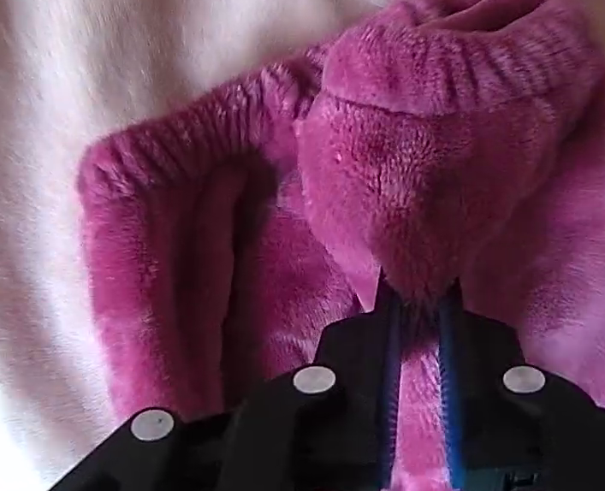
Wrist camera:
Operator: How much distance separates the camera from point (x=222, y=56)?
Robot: approx. 176 millimeters
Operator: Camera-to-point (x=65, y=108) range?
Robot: approx. 161 millimeters
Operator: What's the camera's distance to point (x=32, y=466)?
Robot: approx. 179 millimeters
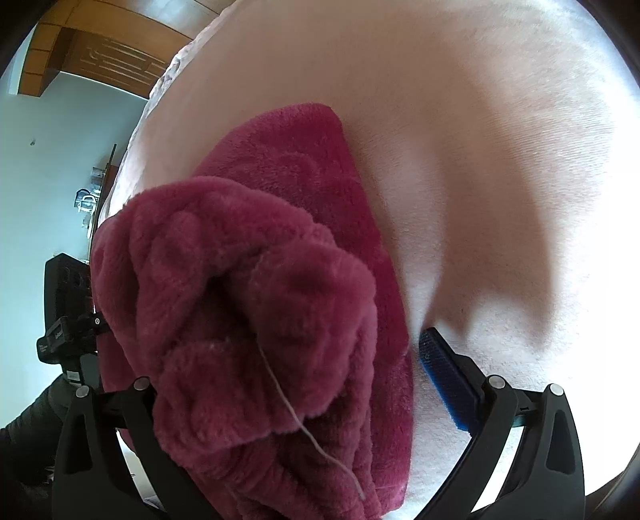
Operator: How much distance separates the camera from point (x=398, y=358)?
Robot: approx. 106 millimeters
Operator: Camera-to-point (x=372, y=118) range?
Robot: approx. 118 millimeters
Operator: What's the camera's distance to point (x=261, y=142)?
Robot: approx. 120 millimeters
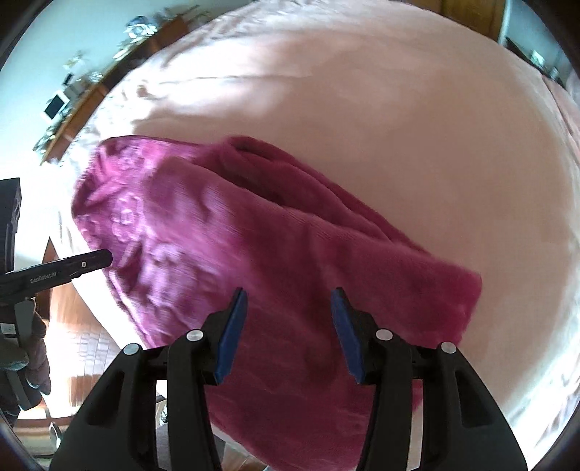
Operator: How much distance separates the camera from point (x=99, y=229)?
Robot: approx. 268 millimeters
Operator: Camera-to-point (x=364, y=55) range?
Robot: approx. 281 millimeters
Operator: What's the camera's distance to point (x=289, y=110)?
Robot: approx. 261 millimeters
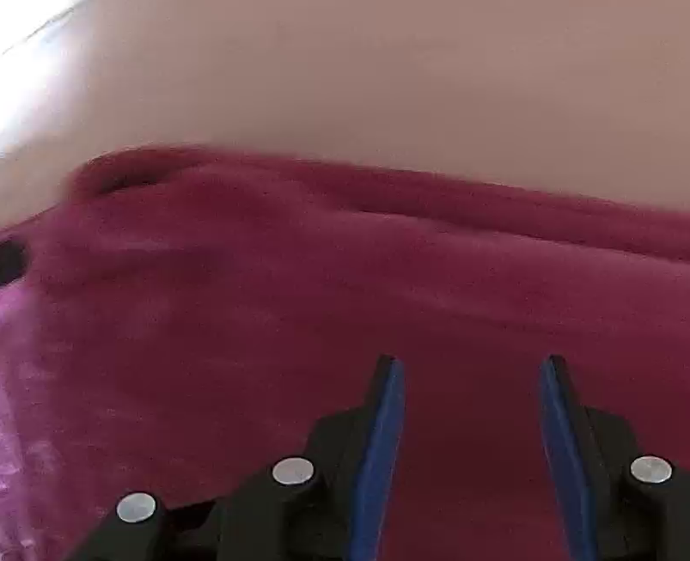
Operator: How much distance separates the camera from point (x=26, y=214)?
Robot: approx. 366 millimeters
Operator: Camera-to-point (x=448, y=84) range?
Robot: approx. 202 millimeters
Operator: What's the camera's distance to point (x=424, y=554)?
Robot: approx. 162 millimeters
